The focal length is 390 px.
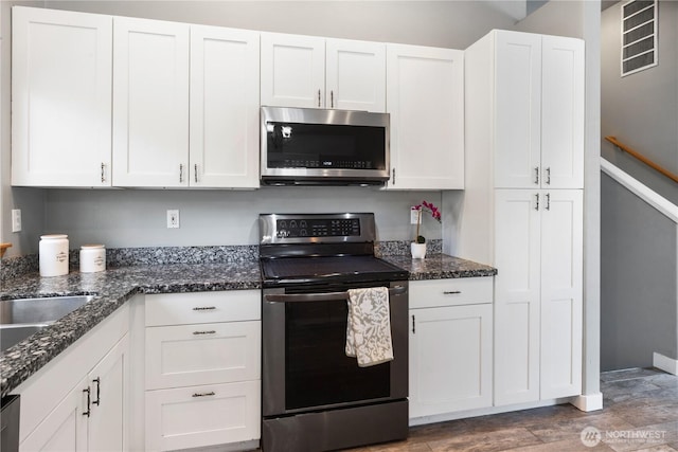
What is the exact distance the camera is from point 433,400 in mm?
2131

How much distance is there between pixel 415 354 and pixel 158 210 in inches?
66.7

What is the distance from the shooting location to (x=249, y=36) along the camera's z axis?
214cm

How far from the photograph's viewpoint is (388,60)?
7.66 ft

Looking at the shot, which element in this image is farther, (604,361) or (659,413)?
(604,361)

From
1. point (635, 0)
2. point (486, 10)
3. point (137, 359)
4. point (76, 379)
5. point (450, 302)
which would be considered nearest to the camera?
point (76, 379)

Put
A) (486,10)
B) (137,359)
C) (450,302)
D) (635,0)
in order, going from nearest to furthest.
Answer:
(137,359), (450,302), (486,10), (635,0)

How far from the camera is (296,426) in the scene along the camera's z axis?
1.89 metres

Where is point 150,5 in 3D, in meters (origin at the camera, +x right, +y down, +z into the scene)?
(-1.12, -1.31, 2.34)

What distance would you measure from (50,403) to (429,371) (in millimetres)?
1684

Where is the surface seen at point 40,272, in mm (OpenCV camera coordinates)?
(-1483, 232, 1957)

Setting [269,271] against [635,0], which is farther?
[635,0]

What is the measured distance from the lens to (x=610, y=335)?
3062 mm

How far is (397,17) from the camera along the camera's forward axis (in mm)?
2730

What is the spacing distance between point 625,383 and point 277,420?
2463 mm

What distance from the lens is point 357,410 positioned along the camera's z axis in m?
1.96

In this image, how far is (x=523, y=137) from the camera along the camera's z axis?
7.34 ft

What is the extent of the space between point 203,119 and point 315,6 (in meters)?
1.14

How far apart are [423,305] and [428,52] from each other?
59.6 inches

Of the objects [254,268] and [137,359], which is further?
[254,268]

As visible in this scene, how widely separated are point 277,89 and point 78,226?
4.51 feet

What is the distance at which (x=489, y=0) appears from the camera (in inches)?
114

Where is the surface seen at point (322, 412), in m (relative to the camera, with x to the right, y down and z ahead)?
(-0.08, 0.91, 1.92)
